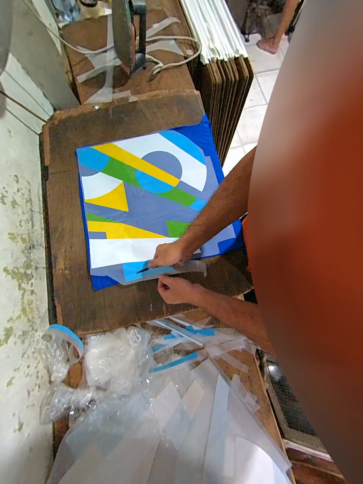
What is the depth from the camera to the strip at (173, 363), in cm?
46.1
